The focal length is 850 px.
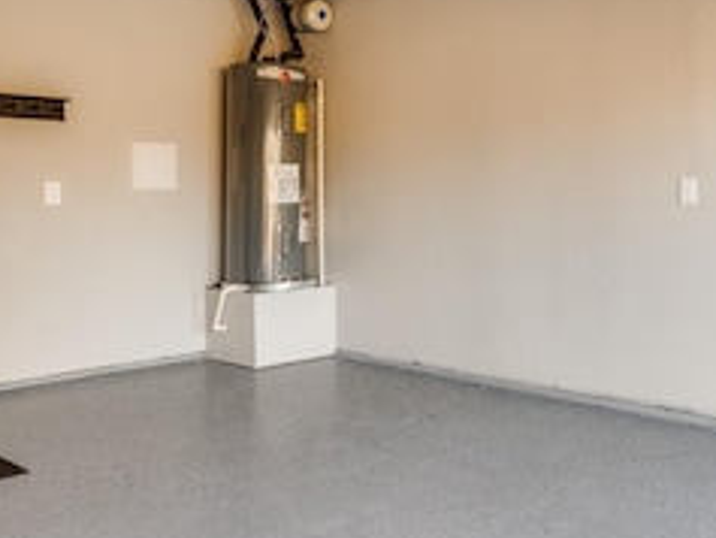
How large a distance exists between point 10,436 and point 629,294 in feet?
10.1

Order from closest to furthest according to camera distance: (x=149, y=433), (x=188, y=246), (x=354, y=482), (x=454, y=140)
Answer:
(x=354, y=482), (x=149, y=433), (x=454, y=140), (x=188, y=246)

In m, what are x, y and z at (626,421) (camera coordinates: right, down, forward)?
(1.36, 0.76, 4.14)

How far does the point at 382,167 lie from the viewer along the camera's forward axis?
5.70 metres

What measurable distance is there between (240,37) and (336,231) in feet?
5.14

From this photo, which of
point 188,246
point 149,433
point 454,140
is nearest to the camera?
point 149,433

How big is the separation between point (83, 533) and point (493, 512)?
140 centimetres

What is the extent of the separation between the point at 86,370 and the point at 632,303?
3428mm

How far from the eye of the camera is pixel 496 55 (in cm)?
486

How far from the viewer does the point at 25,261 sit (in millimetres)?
5504

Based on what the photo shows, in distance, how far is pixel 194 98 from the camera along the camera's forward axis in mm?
6082

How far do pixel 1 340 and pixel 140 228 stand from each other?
3.38 feet

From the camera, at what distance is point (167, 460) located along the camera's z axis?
3959 millimetres

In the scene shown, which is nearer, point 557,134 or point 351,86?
point 557,134

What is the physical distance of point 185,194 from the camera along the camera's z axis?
6.11 meters

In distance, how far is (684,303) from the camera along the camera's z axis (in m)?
4.01

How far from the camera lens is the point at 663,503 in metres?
3.07

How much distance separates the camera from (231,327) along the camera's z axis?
5986mm

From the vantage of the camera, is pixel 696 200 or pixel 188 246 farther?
pixel 188 246

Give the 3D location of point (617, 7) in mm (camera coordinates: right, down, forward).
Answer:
(1371, -1377, 4174)

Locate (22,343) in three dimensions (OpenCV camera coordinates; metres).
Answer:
(-1.90, 0.40, 5.52)

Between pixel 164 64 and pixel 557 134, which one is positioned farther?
pixel 164 64

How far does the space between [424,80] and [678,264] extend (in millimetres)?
2136
